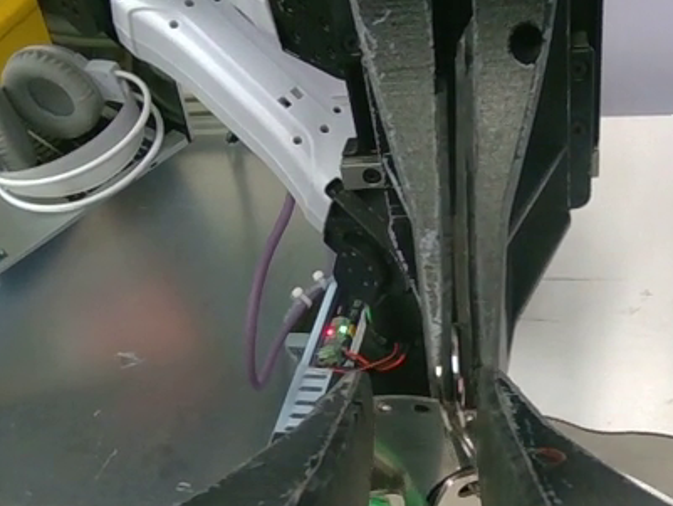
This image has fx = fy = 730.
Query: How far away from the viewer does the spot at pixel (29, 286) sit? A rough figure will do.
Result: 28 inches
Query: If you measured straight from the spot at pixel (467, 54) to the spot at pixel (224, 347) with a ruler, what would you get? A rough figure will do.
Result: 18 inches
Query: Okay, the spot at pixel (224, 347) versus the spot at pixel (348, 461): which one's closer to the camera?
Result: The spot at pixel (348, 461)
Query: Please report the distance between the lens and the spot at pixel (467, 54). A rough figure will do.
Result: 7 inches
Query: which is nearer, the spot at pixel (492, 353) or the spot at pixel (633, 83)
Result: The spot at pixel (492, 353)
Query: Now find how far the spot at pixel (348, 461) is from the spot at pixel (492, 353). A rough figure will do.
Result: 3 inches
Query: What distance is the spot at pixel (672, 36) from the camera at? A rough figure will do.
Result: 26 inches
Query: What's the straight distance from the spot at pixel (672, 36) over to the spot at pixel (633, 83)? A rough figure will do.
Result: 2 inches
